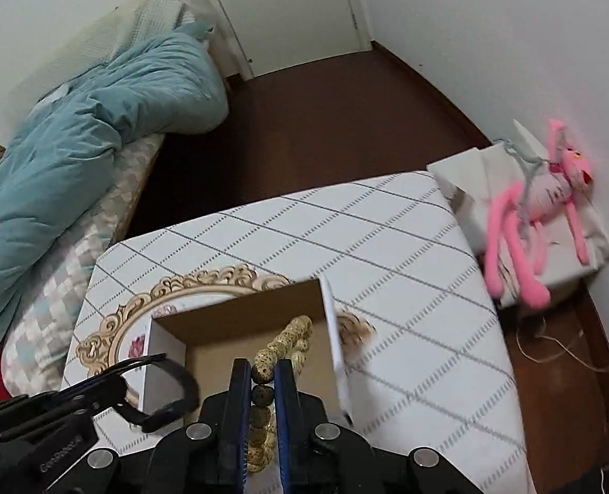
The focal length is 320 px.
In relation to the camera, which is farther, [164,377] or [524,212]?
[524,212]

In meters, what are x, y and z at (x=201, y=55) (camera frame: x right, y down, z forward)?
(-0.429, -0.887, 1.221)

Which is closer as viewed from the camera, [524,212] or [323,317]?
[323,317]

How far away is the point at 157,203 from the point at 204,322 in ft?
3.928

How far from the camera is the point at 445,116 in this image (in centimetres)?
126.7

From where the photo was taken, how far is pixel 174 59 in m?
1.091

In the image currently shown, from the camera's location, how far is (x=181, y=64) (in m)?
1.086

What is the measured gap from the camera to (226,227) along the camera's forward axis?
17.56 inches

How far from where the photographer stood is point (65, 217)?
0.496 metres

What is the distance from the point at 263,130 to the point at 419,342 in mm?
1407

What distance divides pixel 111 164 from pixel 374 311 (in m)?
0.646

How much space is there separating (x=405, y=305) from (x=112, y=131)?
73.1cm

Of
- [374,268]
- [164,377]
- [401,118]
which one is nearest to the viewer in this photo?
[164,377]

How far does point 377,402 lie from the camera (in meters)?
0.261

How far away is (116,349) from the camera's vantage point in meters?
0.358

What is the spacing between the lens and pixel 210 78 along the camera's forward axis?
1.201 m

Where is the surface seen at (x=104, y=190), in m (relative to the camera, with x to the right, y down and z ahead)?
(-0.435, -0.139, 0.607)

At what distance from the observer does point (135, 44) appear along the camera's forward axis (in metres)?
1.525

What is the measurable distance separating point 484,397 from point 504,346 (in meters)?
0.056

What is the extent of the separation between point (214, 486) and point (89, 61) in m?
2.414

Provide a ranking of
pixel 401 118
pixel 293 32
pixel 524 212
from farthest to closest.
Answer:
pixel 293 32 > pixel 401 118 > pixel 524 212

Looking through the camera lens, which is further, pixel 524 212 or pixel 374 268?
pixel 524 212

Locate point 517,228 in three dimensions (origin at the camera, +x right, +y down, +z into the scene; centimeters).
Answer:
(47.2, -5.5, 59.5)
